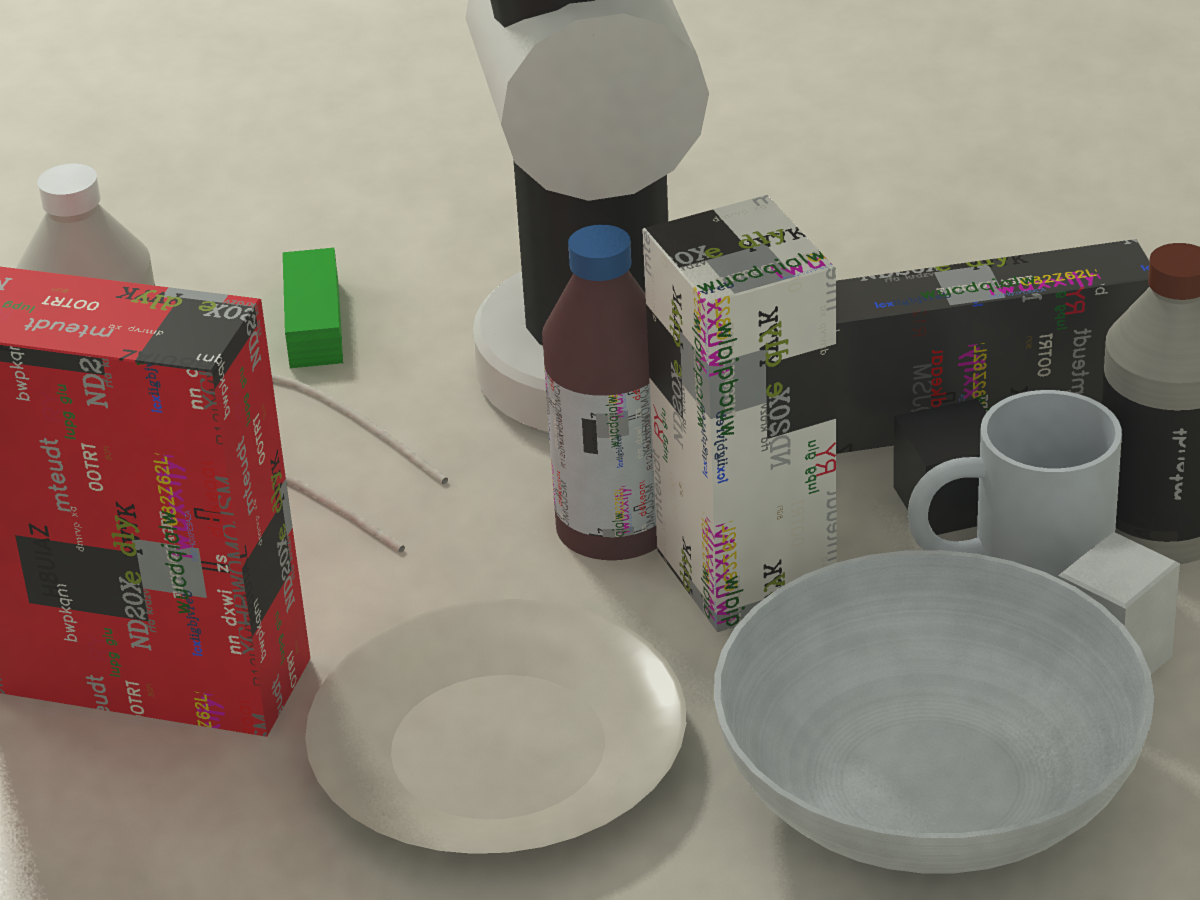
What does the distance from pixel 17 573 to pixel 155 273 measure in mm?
389

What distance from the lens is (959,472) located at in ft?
4.745

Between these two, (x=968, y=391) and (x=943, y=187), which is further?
(x=943, y=187)

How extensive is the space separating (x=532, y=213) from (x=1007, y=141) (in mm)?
395

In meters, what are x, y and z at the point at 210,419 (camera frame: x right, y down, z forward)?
(-0.171, -0.013, 1.316)

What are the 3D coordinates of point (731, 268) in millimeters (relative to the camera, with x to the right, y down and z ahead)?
(60, -83, 1378)

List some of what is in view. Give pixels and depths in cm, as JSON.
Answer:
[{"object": "bowl", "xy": [933, 708], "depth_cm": 141.2}, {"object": "box", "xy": [977, 333], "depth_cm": 155.5}]

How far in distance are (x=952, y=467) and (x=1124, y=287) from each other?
0.576 ft

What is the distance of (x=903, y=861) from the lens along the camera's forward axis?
4.203 ft

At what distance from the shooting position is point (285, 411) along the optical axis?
1.642 meters

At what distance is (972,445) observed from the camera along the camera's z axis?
151.0 centimetres

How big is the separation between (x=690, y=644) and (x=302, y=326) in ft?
1.087

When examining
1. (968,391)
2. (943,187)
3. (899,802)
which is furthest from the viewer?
(943,187)

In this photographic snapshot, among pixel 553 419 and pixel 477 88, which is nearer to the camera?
pixel 553 419

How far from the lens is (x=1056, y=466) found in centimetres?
149.7

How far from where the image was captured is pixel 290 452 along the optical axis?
1611 mm

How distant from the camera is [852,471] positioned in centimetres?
157.3

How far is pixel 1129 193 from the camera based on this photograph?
1.781m
